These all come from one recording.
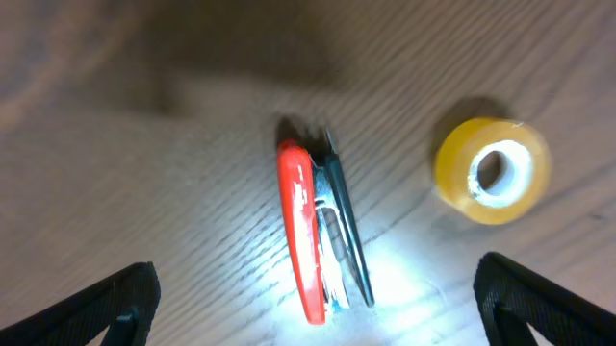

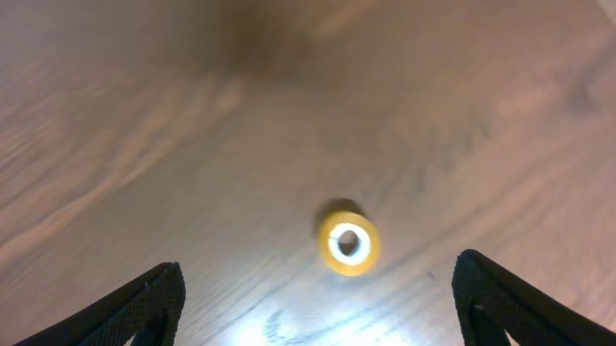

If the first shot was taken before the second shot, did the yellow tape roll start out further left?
No.

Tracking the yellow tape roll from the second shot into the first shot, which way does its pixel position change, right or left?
Right.

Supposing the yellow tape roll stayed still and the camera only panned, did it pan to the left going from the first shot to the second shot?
No.

